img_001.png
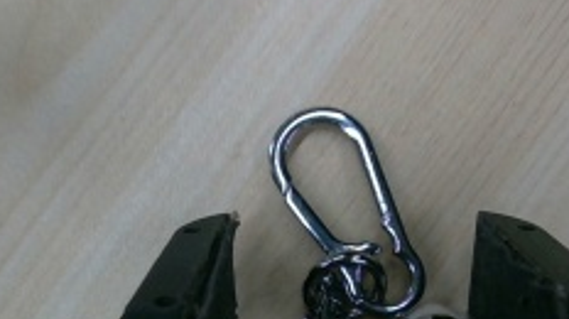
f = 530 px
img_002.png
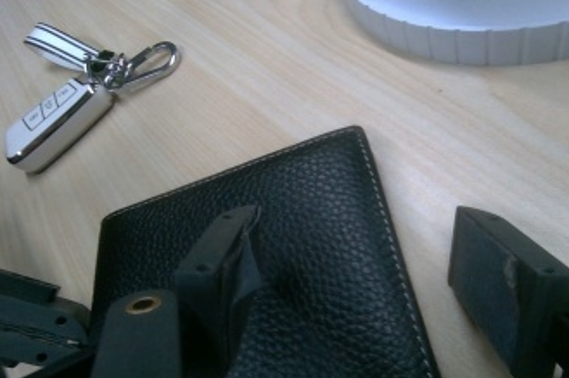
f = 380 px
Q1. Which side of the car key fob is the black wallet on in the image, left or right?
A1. right

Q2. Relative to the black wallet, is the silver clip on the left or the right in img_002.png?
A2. left

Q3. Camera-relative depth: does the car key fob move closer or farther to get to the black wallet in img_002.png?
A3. closer

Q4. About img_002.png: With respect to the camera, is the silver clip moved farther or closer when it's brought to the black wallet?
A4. closer

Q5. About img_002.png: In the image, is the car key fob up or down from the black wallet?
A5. up

